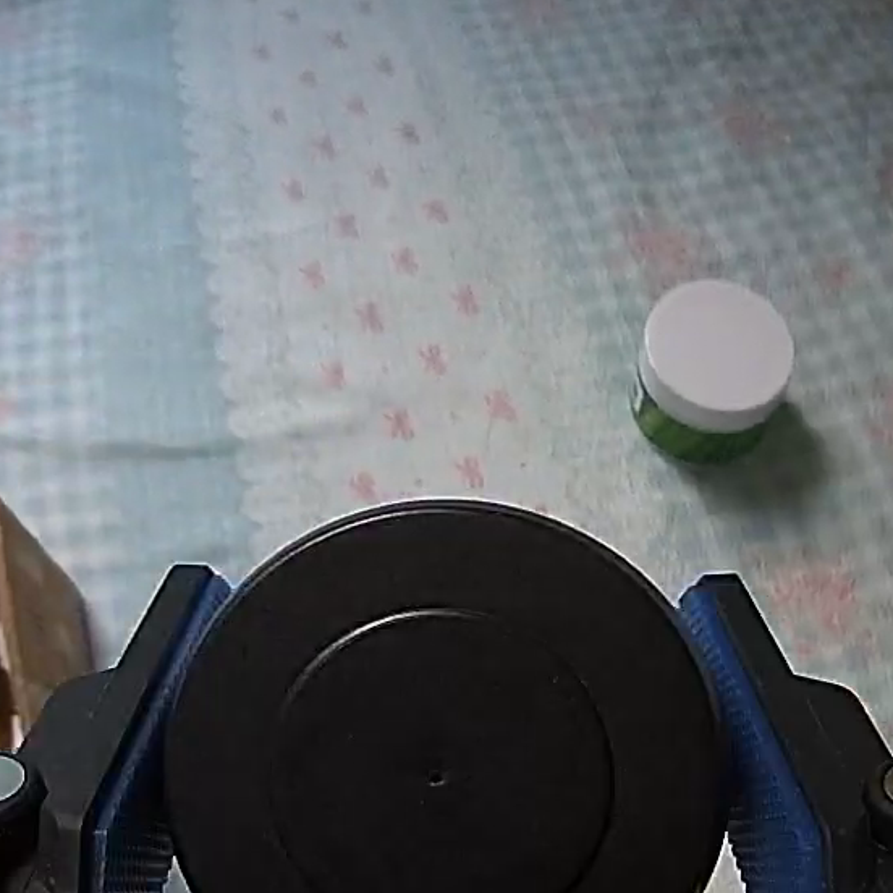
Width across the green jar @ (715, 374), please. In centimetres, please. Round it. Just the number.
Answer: 7
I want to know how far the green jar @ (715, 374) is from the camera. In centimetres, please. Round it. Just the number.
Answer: 42
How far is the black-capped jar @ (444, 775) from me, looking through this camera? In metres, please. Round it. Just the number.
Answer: 0.08
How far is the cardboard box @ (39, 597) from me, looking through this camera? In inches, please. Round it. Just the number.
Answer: 14
